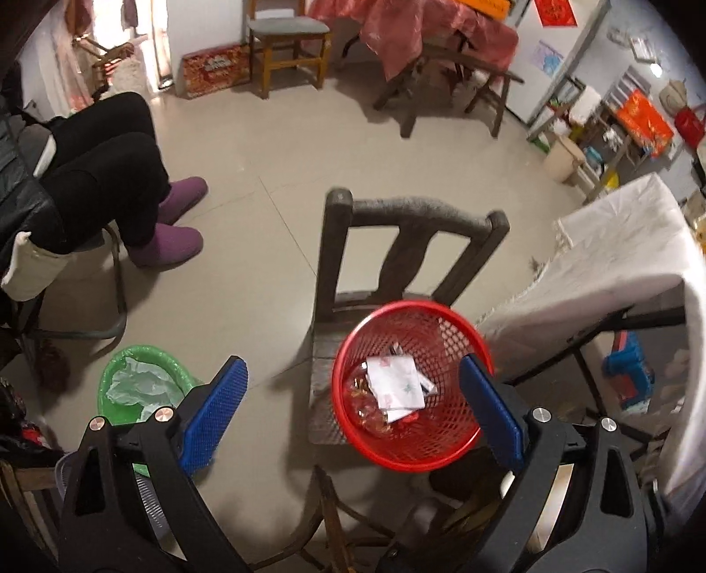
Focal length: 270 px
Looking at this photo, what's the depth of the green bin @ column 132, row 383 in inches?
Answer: 14.5 inches
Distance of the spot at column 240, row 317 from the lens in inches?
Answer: 27.0 inches
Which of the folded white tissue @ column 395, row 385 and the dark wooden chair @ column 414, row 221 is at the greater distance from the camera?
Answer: the folded white tissue
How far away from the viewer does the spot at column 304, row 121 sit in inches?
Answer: 43.6 inches
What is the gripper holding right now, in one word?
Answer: Nothing
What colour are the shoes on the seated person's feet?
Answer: Purple
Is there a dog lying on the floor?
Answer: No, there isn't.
